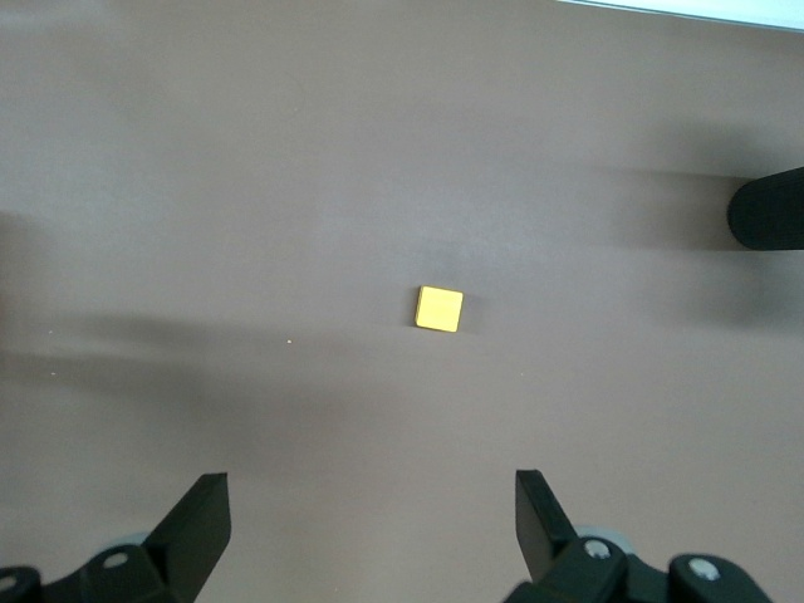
### how far forward along the gripper's axis is the yellow block relative to the finger tips
No need to be exact. Use a full sentence.
In the gripper's forward direction, the gap from the tips to the yellow block measures 43 centimeters.

### How much left-right adjustment before the fingers are lined up with the yellow block? No need to be exact. Use a full sentence.
Seen from the wrist camera, the yellow block is offset from the fingertips by 6 centimeters to the right.

